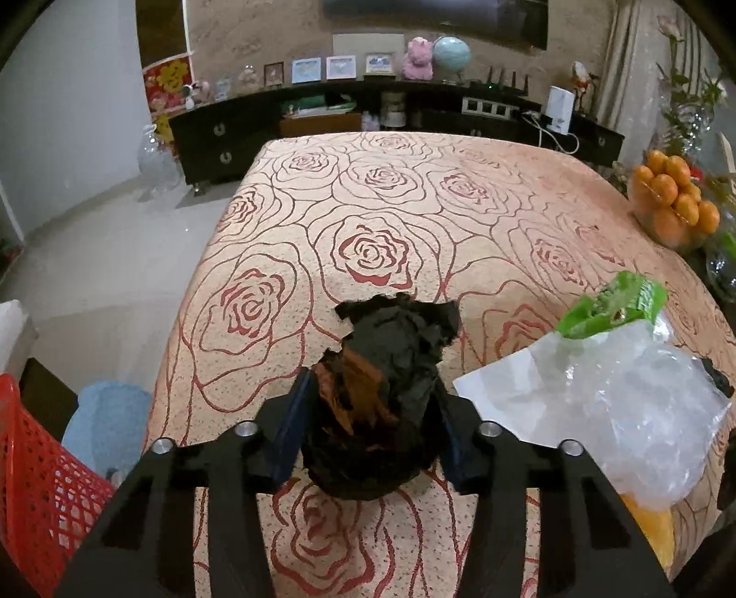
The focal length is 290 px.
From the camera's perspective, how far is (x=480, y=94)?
96.2 cm

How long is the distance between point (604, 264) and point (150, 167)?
190.7 cm

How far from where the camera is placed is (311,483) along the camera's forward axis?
0.373 feet

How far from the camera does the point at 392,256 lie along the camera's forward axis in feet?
0.727

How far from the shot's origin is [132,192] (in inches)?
55.77

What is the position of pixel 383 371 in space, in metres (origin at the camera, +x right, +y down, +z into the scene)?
(0.005, 0.023, 0.091)

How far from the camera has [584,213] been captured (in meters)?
0.296

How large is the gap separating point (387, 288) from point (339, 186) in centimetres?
16.6

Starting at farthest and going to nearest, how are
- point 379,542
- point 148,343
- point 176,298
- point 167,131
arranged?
point 167,131, point 176,298, point 148,343, point 379,542

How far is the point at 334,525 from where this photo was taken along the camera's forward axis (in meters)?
0.100

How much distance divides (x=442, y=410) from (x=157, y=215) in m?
1.566

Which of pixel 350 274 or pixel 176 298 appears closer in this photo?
pixel 350 274

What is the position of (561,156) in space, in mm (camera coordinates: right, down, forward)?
(418, -310, 470)

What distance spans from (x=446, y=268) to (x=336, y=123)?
3.867ft

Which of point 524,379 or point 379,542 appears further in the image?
point 524,379

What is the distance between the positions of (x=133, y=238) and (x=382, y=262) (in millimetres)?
1391

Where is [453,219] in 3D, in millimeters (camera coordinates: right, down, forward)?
(81, -75, 261)

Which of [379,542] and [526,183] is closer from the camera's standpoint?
[379,542]

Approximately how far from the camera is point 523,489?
0.160 feet

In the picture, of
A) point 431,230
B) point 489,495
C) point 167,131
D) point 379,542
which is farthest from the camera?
point 167,131

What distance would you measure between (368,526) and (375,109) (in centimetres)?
149.7

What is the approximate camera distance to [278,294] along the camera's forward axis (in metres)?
0.195

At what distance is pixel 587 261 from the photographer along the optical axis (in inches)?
8.90
